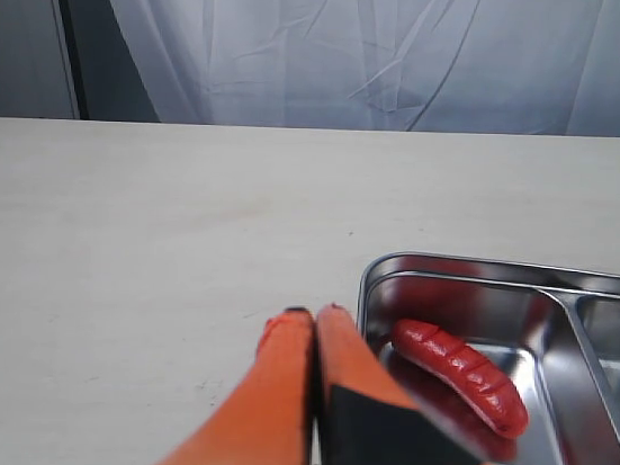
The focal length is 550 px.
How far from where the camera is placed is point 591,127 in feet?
2.663

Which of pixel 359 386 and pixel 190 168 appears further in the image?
pixel 190 168

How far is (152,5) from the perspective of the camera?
0.734 m

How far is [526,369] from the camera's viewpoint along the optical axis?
1.243 feet

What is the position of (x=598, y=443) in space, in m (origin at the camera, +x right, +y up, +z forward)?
(0.149, -0.108, 0.296)

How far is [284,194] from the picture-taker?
1.828 feet

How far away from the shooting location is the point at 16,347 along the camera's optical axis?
368 millimetres

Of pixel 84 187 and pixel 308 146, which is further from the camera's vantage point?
pixel 308 146

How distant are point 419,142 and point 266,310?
0.365 m

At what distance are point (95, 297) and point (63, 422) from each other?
0.109 meters

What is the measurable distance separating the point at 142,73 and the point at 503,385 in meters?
0.663

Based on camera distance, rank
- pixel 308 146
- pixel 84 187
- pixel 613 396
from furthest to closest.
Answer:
pixel 308 146
pixel 84 187
pixel 613 396

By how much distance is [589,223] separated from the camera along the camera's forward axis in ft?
1.778

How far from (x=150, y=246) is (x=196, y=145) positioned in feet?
0.669

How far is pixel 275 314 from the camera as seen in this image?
16.07 inches

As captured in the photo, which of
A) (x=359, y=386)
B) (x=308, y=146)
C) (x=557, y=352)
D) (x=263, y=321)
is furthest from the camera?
(x=308, y=146)

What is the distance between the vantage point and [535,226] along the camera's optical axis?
0.533 metres

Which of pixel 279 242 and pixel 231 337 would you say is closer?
pixel 231 337

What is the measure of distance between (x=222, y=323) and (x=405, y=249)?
0.589 ft

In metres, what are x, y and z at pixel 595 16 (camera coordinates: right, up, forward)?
(0.373, 0.282, 0.718)

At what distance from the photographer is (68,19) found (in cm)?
99.5

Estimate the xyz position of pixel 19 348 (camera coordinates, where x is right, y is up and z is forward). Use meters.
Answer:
(-0.189, -0.075, 0.368)

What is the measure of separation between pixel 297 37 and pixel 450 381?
52.8 centimetres
